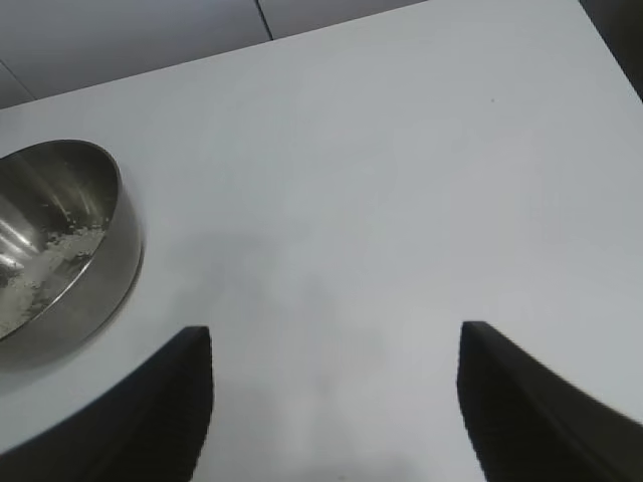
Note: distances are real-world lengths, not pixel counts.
Please determine how far apart the spot at pixel (609,383) and the spot at pixel (165,35) are. Answer in a sentence.
Between the spot at pixel (609,383) and the spot at pixel (165,35), the distance is 65.5 cm.

For this image, determine the depth of the spot at pixel (240,99). Answer in a sentence.
The distance from the camera to the spot at pixel (240,99) is 57.3 cm.

What's the range from the camera to the spot at pixel (165,35)? Answer in a sentence.
The estimated depth of the spot at pixel (165,35) from the camera is 70.1 cm.

How much further away from here is the spot at pixel (26,182) than the spot at pixel (609,383)? Answer in a sentence.
Seen from the camera, the spot at pixel (26,182) lies further off than the spot at pixel (609,383) by about 18.6 cm.

Between the spot at pixel (370,400) and the spot at pixel (45,174), how much farther out is the latter? Answer in a sentence.
The camera's distance to the spot at pixel (45,174) is greater than its distance to the spot at pixel (370,400) by 15.9 cm.

If I'm looking through this camera, how far away is the spot at pixel (413,290)? Use a full sentence.
The distance from the camera to the spot at pixel (413,290) comes out to 36.2 cm.

Give an estimate of the distance between the spot at pixel (370,400) and the spot at pixel (45,174). Answer in a sentence.
The spot at pixel (370,400) and the spot at pixel (45,174) sit about 36.3 cm from each other.

